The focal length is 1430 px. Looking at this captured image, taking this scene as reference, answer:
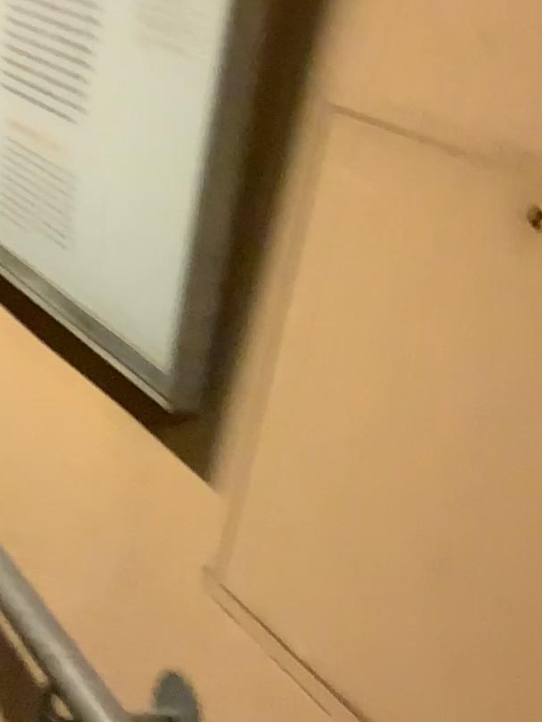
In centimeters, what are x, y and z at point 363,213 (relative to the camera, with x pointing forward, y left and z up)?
(127, -8, 13)

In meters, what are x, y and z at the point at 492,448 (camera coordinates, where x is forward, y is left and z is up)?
(1.15, -0.17, -0.07)

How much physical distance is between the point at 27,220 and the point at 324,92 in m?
0.57

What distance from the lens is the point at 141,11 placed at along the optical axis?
1.62m

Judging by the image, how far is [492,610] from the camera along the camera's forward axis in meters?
1.15

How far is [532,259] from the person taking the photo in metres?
1.10

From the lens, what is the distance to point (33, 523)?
5.79 ft

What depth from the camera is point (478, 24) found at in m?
1.16

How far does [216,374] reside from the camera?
1.54 metres

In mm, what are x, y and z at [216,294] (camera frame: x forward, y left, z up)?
(1518, 59, 71)

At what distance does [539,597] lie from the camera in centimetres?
110

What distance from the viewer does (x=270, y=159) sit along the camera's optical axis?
1472 millimetres

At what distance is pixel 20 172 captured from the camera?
5.87ft
